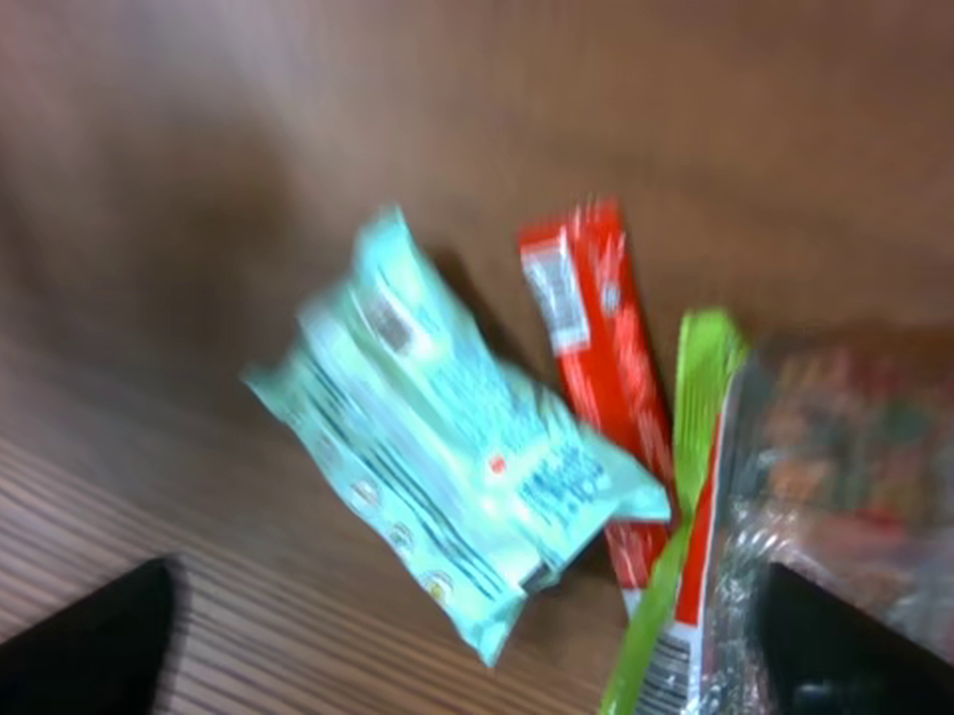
To face the red-and-white packet at pixel (577,267) head-on, the hand should translate 4 cm right and 1 cm up.
Looking down the gripper's axis, the fingertips are behind the mint packet at pixel (454,449) by 10 cm.
The z-distance from the camera to the red-and-white packet at pixel (577,267) is 21 cm.
